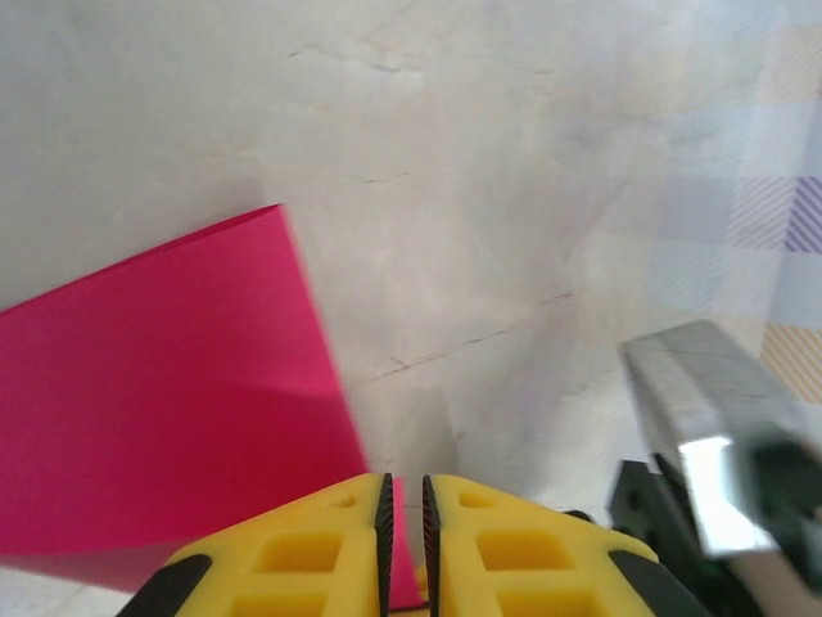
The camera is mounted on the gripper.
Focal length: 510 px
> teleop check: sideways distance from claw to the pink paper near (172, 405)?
4.5 cm left
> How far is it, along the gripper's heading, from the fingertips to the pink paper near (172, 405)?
1.1 cm
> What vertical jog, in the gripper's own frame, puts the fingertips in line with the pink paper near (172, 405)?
1.4 cm up
